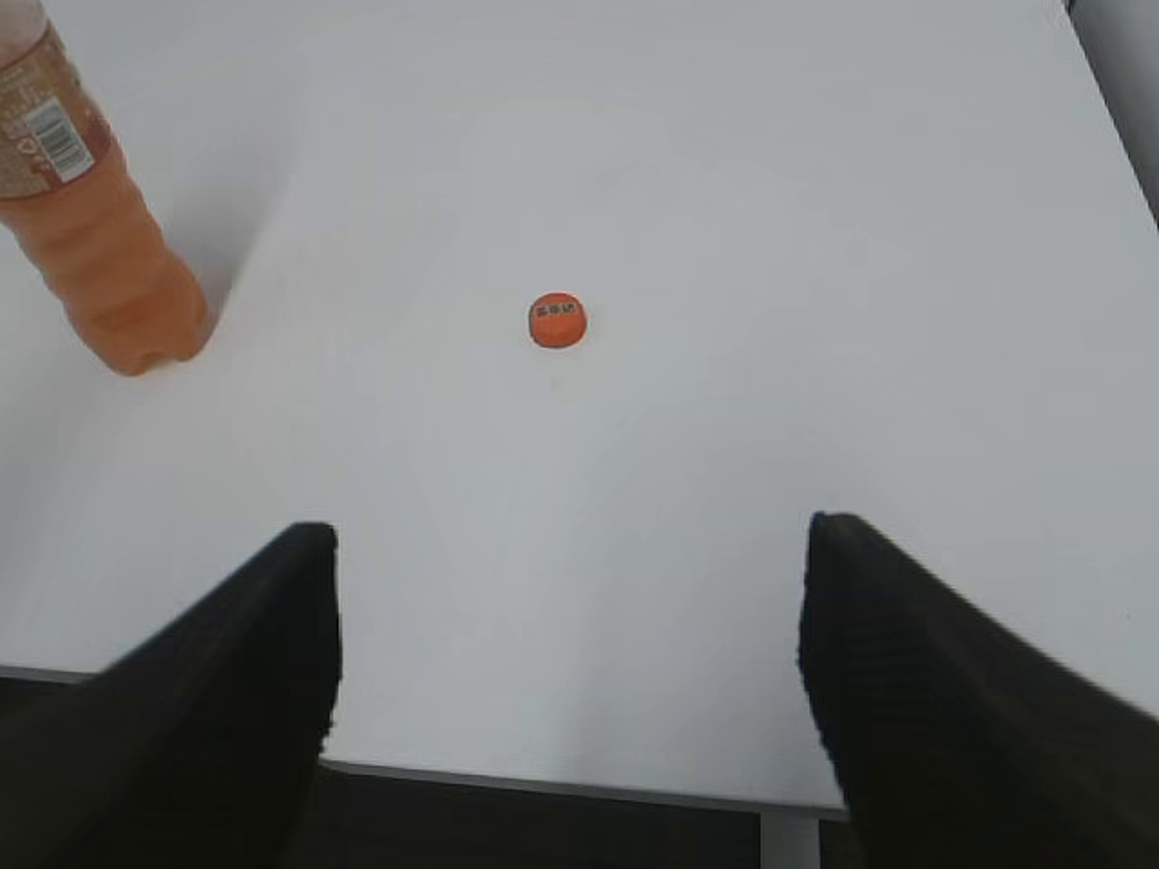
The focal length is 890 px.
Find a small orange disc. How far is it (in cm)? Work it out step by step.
Location: (556, 317)
Opposite edges: (529, 321), (585, 321)
Apparent size = 585 - 529 = 56 px
True size: about 2.9 cm
Depth = focal length * true size / apparent size = 890 * 2.9 / 56 = 46.1 cm
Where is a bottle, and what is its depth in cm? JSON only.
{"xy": [75, 209], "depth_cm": 38.5}
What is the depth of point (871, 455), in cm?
41.3
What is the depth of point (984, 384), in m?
0.435
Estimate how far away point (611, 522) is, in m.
0.398
